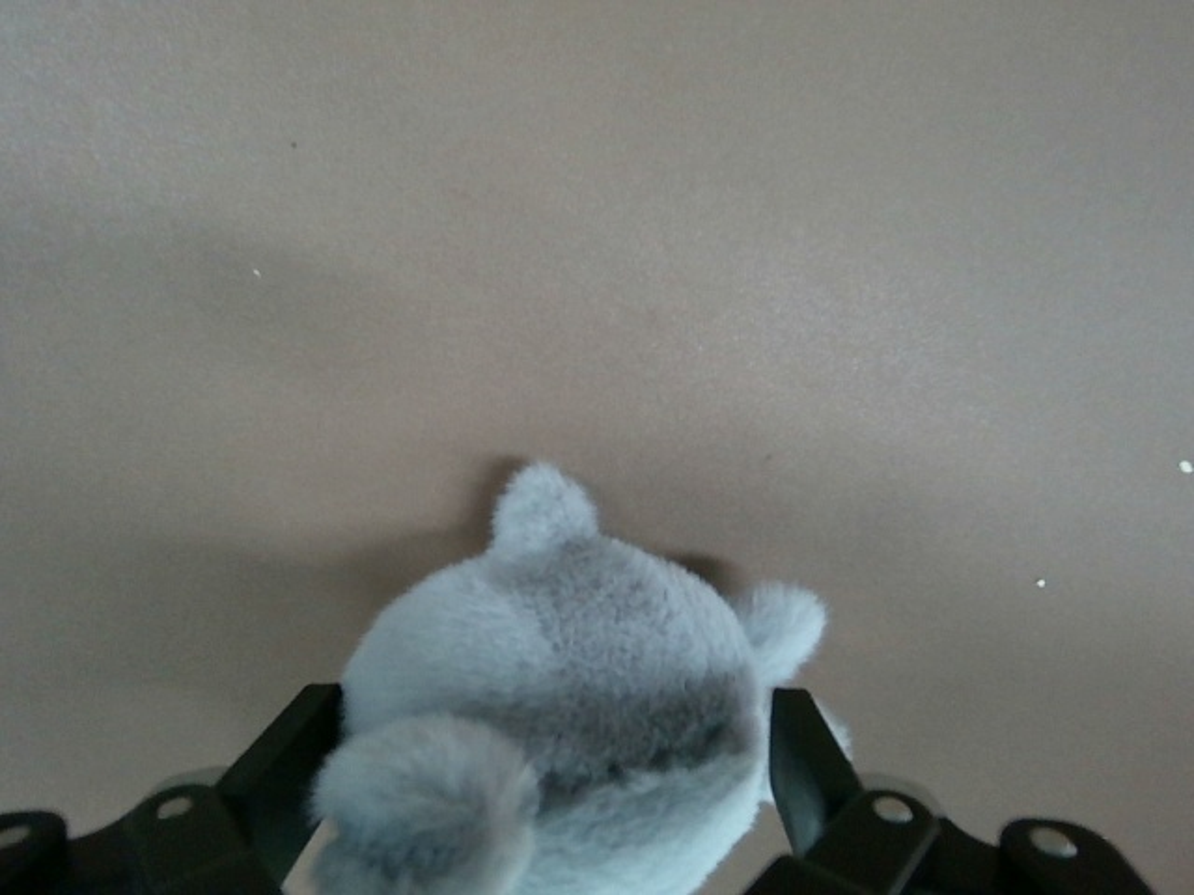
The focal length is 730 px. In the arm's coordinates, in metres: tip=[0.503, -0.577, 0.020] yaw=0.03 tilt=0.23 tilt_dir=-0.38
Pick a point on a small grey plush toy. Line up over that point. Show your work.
Small grey plush toy: pixel (560, 690)
Where the gripper would land: (557, 728)
Offset right in the picture ≈ -0.003 m
Offset up in the picture ≈ 0.026 m
Picture right, in the arm's axes = (cos(yaw), sin(yaw)) = (cos(0.03), sin(0.03)) = (1.000, 0.030)
Picture up, in the arm's axes = (-sin(yaw), cos(yaw)) = (-0.030, 1.000)
Move = offset right * picture right + offset up * picture up = -0.003 * (1.000, 0.030) + 0.026 * (-0.030, 1.000) = (-0.004, 0.026) m
Goal = tip + move = (0.503, -0.577) + (-0.004, 0.026) = (0.499, -0.551) m
Length of the move = sqrt((-0.004)^2 + 0.026^2) = 0.026 m
Already lined up (within 0.02 m)? 0.026 >= 0.02, so no
